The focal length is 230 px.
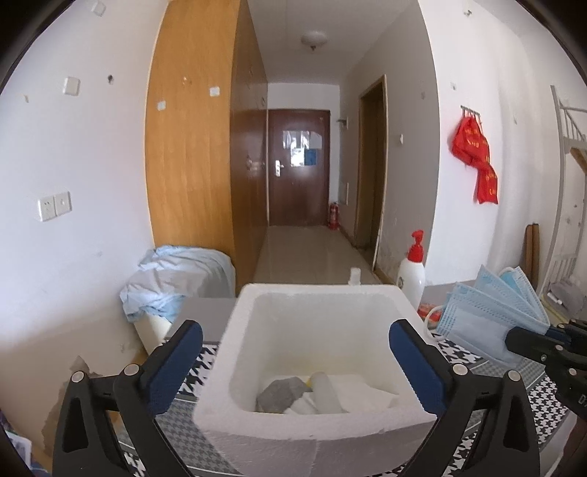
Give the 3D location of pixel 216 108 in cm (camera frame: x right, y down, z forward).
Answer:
(-45.8, -85.7, 105.1)

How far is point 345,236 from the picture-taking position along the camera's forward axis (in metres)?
3.38

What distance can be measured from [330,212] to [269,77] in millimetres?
2527

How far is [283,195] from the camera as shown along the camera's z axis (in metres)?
3.73

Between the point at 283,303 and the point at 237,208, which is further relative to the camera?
the point at 237,208

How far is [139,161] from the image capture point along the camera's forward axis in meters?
1.07

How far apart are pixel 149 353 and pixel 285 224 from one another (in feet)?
10.35

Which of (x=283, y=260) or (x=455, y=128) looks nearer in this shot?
(x=455, y=128)

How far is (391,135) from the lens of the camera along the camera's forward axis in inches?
66.81

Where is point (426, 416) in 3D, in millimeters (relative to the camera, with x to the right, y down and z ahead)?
(80, 98, 94)

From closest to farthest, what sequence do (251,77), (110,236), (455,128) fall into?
(110,236) → (455,128) → (251,77)

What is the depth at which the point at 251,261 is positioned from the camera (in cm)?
202.6

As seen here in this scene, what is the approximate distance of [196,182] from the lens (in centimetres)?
121.9

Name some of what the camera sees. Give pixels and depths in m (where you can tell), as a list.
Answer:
- pale translucent soft tube [326,394]
- white foam box [323,294]: 0.239 m

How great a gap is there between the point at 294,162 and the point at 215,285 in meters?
2.94

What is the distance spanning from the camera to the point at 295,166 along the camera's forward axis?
3.56 metres

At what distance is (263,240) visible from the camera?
3030 mm
